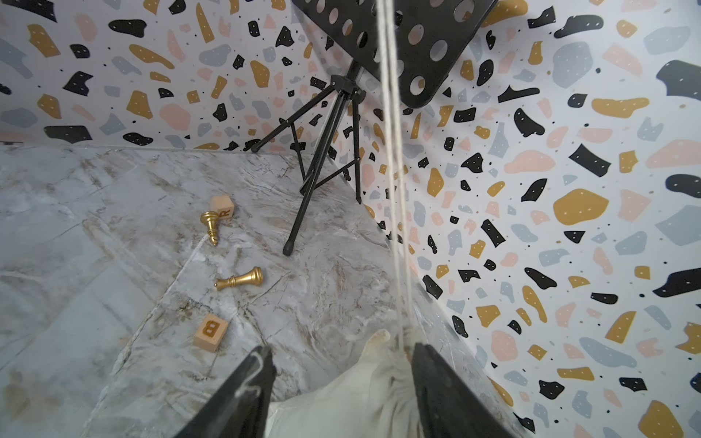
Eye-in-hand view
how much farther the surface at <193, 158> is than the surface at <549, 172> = 9.9 cm
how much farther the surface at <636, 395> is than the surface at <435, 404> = 30.7 cm
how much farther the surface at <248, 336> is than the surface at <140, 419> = 9.8 cm
